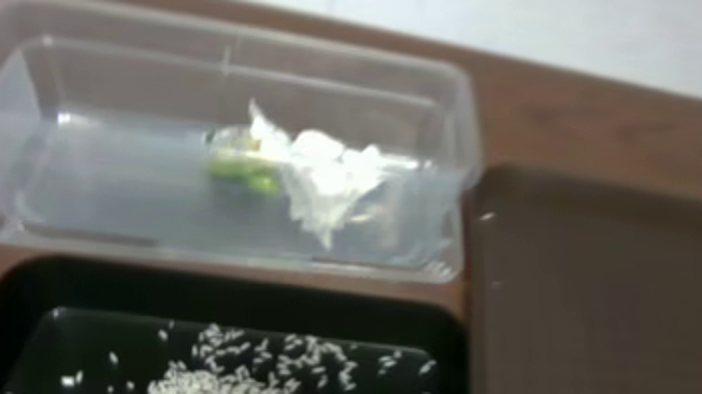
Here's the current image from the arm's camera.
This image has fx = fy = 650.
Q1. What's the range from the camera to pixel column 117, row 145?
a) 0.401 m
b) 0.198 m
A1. a

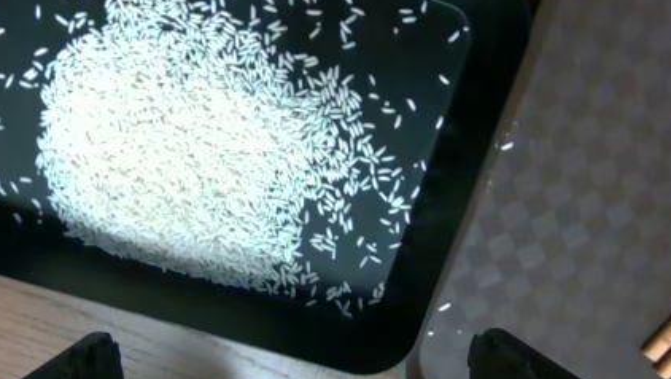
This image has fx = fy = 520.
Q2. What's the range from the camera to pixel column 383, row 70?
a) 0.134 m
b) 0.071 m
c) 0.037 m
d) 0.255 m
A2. d

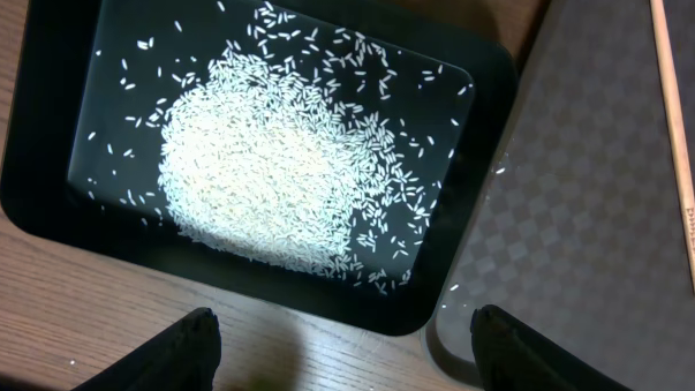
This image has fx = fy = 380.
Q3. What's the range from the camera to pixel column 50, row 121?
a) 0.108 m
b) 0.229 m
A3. b

